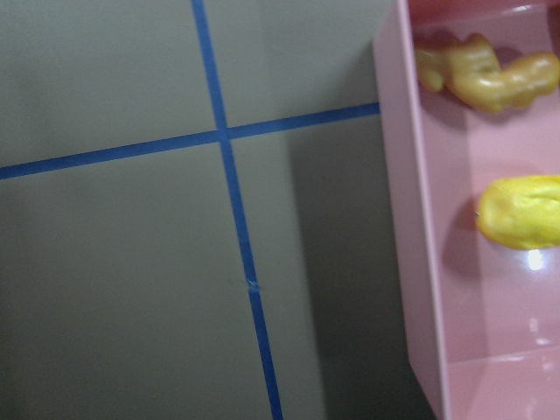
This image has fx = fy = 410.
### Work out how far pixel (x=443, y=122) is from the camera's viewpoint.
Its depth is about 346 mm.

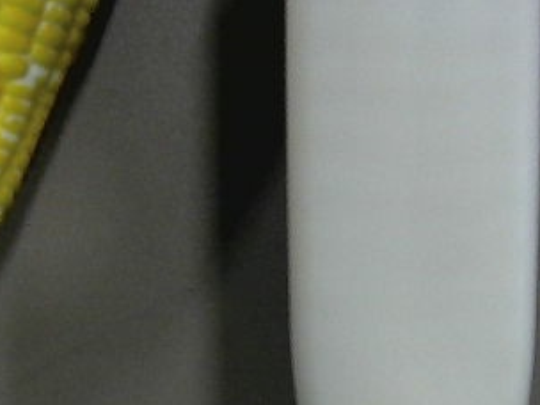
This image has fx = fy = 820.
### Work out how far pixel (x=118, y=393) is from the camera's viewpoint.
Its depth is about 194 mm.

